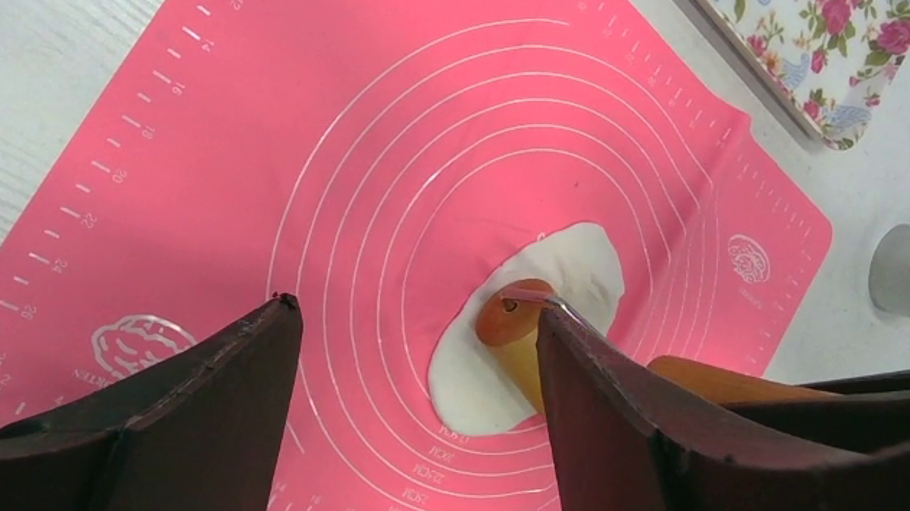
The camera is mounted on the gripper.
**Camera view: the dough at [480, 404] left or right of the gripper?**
right

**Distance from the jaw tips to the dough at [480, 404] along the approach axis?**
about 54 millimetres

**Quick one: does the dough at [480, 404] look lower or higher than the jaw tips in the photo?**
lower

